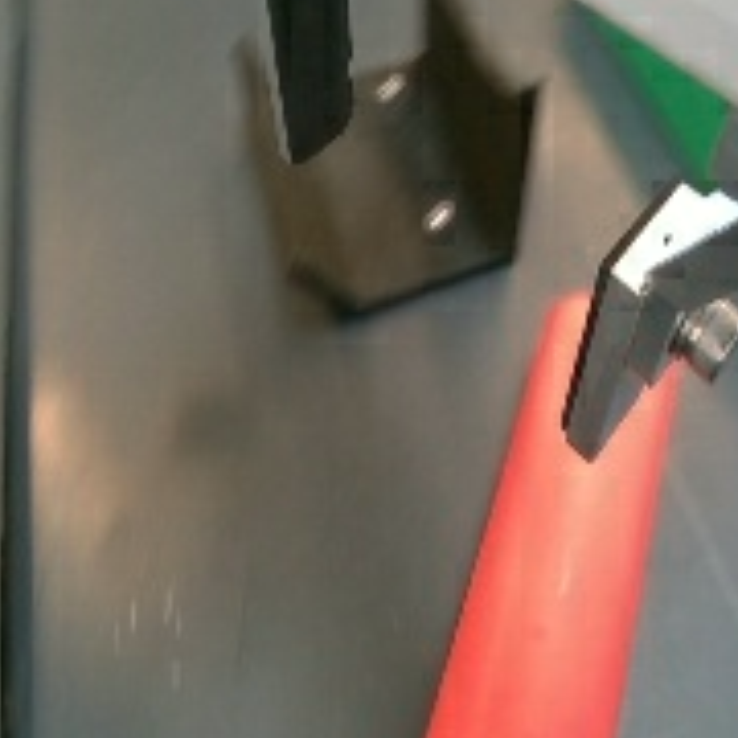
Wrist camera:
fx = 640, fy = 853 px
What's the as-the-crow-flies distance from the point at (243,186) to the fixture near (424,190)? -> around 9.2 cm
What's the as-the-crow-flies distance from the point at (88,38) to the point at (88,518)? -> around 24.3 cm
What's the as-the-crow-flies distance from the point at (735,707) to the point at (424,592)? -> around 11.0 cm
